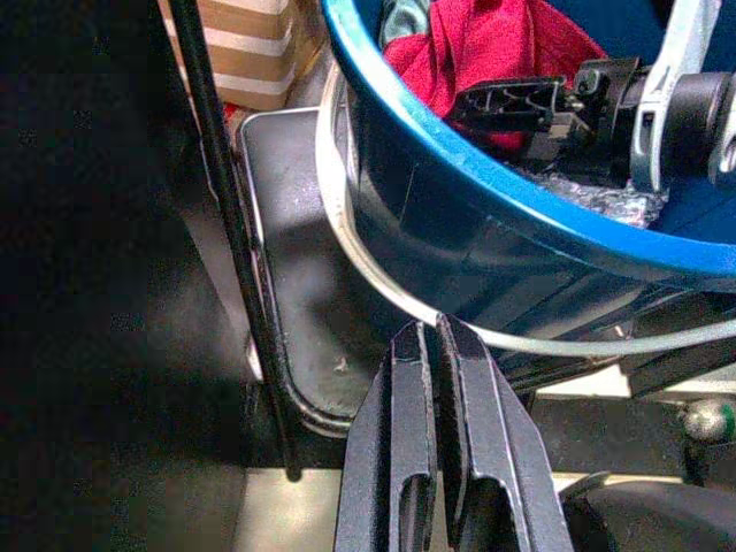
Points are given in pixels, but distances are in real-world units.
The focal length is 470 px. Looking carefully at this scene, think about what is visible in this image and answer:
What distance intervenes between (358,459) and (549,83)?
0.227 m

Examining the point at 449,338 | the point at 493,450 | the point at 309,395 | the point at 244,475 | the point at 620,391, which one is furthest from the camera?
the point at 620,391

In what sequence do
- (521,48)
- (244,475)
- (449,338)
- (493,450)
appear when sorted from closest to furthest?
(493,450)
(449,338)
(521,48)
(244,475)

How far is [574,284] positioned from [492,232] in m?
0.046

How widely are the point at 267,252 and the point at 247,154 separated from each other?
13.8 centimetres

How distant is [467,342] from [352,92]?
169 millimetres

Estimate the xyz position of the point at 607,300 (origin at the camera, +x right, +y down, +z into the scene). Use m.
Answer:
(0.107, 0.011, 0.213)

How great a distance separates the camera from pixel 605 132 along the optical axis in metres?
0.234

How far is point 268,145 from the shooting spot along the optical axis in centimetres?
54.5

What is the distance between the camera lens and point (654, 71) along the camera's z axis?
8.45 inches

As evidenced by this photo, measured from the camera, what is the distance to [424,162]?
7.08 inches

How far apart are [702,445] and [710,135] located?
2.969 feet

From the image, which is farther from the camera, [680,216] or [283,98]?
[283,98]

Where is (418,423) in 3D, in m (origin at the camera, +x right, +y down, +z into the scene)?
(0.007, 0.024, 0.076)

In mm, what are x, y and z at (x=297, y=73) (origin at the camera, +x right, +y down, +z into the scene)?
(-126, -338, 779)

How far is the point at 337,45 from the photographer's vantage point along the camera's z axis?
0.198 m

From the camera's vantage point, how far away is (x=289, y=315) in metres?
0.433

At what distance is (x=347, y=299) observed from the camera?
0.442 meters

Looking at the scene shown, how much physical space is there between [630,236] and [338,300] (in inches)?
11.92

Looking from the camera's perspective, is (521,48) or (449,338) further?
(521,48)

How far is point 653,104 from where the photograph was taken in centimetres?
21.3

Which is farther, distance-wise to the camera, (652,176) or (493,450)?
(652,176)

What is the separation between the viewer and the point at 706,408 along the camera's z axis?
2.870 feet
